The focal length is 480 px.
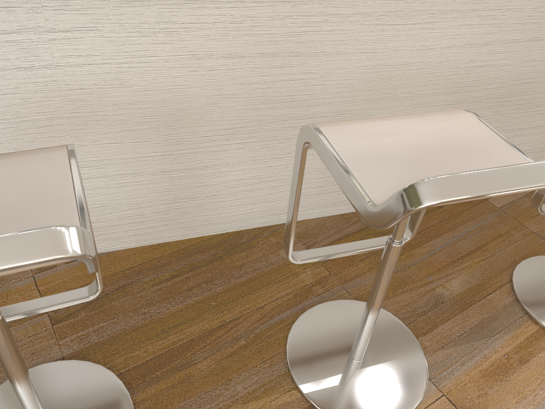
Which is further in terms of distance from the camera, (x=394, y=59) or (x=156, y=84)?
(x=394, y=59)

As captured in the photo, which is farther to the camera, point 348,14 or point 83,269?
point 83,269

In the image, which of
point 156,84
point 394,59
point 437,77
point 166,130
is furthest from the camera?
point 437,77

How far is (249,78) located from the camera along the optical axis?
4.69 feet

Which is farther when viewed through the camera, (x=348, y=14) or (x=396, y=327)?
(x=396, y=327)

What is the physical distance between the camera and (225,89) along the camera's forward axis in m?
1.43

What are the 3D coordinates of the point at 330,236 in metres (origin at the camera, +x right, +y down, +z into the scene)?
(0.22, 0.12, 1.83)

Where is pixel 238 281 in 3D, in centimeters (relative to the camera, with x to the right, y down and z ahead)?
(-11, 26, 162)

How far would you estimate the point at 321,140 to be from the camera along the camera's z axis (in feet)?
3.15

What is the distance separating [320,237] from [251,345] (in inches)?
21.4

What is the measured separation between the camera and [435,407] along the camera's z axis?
1336mm

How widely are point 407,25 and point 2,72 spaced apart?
3.77 ft

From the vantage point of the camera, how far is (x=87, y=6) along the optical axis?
1.17 meters

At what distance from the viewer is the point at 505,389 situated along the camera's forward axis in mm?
1396

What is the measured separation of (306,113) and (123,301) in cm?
84

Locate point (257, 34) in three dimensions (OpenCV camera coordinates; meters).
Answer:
(-0.04, -0.48, 1.35)

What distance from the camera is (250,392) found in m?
1.32

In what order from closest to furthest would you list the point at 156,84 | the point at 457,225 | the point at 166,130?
the point at 156,84 → the point at 166,130 → the point at 457,225

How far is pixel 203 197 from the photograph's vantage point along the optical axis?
65.4 inches

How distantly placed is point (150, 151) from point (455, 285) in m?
1.13

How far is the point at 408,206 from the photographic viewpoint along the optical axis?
700 millimetres

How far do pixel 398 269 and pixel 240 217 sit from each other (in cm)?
60

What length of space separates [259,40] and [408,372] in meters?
1.04
